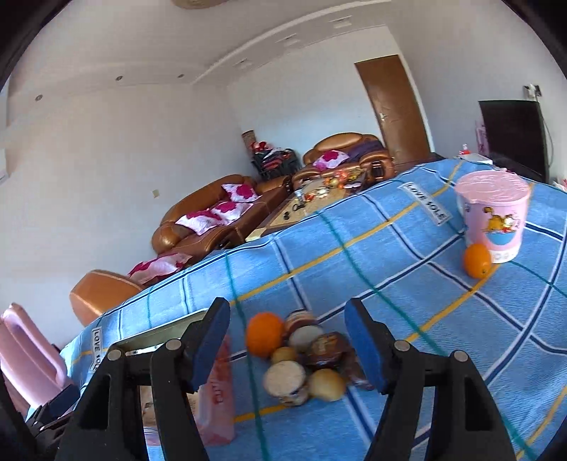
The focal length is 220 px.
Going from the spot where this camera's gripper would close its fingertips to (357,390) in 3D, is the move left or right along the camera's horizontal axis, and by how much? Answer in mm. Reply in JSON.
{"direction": "right", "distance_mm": 55}

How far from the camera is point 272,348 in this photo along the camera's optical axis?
7.26 inches

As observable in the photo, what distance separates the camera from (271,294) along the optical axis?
0.889ft

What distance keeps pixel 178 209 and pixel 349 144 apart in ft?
9.106

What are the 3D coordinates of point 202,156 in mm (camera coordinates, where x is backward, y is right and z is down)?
(-3060, -1321, -1381)

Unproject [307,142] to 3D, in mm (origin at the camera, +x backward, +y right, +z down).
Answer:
(-3817, 414, -1935)

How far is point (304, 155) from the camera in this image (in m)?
3.734

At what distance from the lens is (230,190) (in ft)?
9.591

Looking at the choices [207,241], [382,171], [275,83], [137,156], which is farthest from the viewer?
[275,83]

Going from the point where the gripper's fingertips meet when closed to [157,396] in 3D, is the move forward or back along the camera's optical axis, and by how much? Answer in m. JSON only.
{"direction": "back", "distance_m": 0.084}

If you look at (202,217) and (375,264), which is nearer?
(375,264)

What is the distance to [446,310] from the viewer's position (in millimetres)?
156

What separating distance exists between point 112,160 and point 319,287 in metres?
2.735

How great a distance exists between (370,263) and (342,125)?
4001mm

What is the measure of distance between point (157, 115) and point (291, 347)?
11.248 feet

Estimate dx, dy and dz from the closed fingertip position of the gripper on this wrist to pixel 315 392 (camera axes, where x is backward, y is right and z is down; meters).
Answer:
(-0.005, 0.021, 0.074)

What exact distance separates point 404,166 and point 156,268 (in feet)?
12.932

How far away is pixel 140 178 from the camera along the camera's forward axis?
2123 millimetres

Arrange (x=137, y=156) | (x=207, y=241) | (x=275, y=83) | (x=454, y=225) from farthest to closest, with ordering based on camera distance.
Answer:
1. (x=275, y=83)
2. (x=137, y=156)
3. (x=207, y=241)
4. (x=454, y=225)

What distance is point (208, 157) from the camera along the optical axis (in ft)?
10.379

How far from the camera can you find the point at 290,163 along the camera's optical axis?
12.413ft

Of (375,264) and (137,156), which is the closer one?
(375,264)

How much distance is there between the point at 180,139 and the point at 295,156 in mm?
2137

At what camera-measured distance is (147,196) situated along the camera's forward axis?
87.41 inches

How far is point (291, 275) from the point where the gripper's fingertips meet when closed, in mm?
147

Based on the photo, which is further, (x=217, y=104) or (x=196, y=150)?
(x=217, y=104)

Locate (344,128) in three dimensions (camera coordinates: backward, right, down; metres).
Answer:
(-3.497, 1.074, -2.113)
